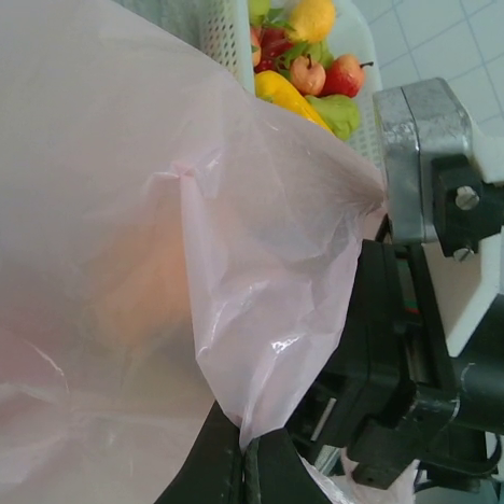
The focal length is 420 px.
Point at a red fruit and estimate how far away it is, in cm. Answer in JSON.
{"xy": [346, 75], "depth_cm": 52.2}
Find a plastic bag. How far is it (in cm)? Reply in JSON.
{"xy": [44, 333], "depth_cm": 24.9}
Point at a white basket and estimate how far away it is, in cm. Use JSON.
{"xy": [226, 38], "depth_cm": 39.9}
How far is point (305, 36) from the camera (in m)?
0.488
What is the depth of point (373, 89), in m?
0.548
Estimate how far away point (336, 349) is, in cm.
12.8
